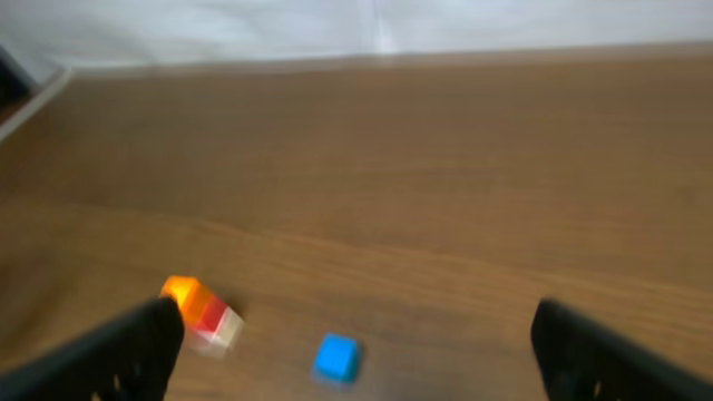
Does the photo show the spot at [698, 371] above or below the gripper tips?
below
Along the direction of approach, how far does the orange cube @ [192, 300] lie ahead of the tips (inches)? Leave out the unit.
5.6
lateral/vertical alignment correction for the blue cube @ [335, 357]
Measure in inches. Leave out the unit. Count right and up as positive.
(-0.7, -6.2)
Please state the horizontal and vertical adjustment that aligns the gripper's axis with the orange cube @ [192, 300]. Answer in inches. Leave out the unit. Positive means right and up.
(-5.2, -5.1)
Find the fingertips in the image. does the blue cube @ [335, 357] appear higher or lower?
lower
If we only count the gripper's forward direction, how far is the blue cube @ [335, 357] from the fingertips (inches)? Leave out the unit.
4.5
